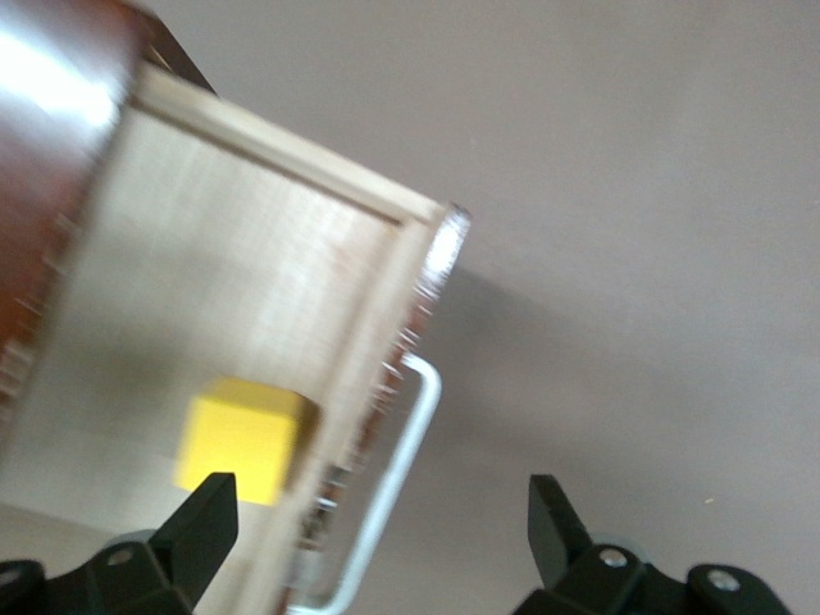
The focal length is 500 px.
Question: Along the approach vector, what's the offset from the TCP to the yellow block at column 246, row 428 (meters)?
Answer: about 0.070 m

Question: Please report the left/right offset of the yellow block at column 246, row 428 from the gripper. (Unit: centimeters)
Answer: left 6.9 cm

